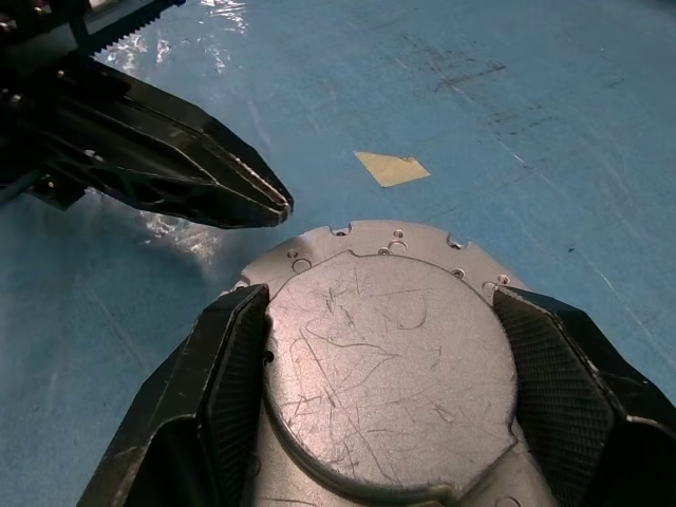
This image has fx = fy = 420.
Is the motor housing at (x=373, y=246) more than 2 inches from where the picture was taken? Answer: yes
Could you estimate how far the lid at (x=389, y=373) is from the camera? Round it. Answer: 3 inches.
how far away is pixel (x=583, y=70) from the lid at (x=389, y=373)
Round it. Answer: Around 10 inches.
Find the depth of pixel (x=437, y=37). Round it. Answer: 11 inches or so.
